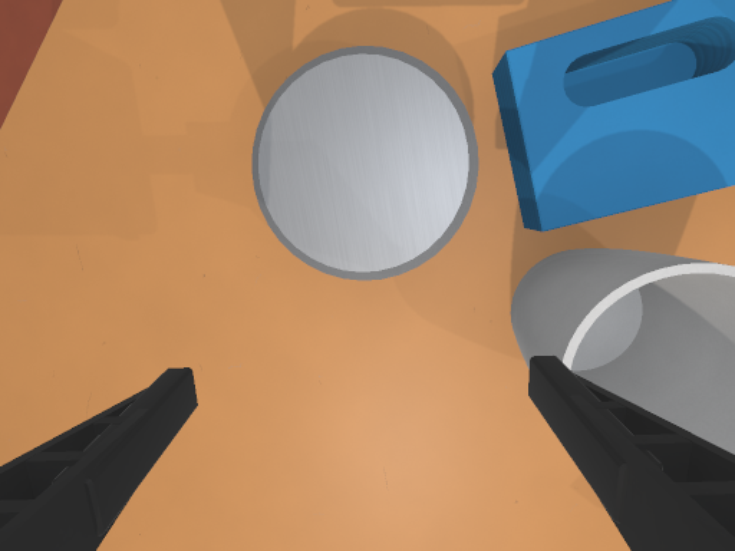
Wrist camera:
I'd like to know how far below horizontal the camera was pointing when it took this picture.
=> 79°
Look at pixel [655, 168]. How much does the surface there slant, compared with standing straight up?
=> 90°
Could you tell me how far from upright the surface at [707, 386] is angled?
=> 2°
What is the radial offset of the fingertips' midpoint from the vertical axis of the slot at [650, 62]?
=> 5.1 inches
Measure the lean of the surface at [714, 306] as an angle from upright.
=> 2°
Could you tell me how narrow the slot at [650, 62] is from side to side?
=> 0.7 inches
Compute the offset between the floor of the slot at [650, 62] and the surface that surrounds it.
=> 0.9 inches
